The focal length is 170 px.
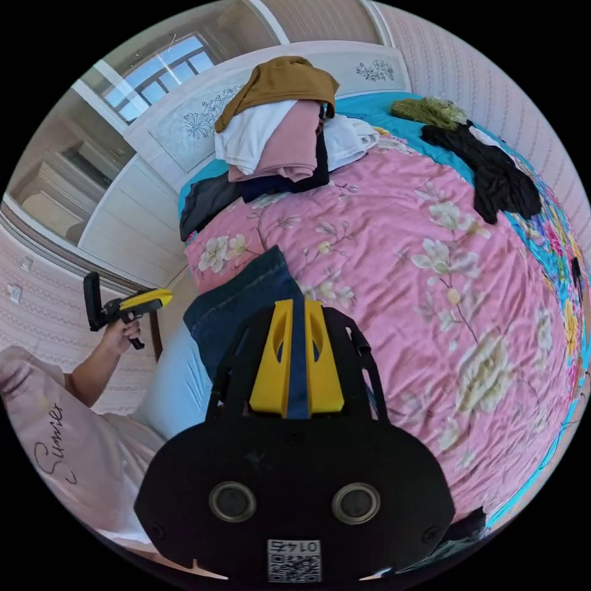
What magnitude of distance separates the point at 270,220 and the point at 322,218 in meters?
0.14

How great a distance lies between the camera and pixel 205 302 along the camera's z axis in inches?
14.69

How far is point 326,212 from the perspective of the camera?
0.40m

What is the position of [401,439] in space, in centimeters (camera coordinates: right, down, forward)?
(3.6, 4.6, 3.9)

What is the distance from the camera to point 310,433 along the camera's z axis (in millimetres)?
45

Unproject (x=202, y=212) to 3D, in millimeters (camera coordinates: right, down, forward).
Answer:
(-345, -331, 542)

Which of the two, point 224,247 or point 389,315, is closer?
point 389,315

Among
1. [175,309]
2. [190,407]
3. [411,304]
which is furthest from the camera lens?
[175,309]

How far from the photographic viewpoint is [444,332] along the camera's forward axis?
0.847 feet

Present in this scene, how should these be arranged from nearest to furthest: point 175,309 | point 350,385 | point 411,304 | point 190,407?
point 350,385 < point 411,304 < point 190,407 < point 175,309

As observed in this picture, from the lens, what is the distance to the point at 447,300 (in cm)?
26.9

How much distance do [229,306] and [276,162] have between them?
33.7cm

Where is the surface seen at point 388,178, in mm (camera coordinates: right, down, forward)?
(264, -343, 368)

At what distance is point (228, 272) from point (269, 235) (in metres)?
0.15

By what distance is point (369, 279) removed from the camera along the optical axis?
12.86 inches

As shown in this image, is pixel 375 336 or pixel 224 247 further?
pixel 224 247

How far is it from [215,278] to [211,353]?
21.0 cm

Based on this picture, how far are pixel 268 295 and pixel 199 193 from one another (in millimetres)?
585

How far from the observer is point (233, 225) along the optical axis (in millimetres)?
480

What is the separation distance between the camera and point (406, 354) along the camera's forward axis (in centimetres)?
27.1

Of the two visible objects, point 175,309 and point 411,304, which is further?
point 175,309

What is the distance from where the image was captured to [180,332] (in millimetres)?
450

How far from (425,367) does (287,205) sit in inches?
20.19
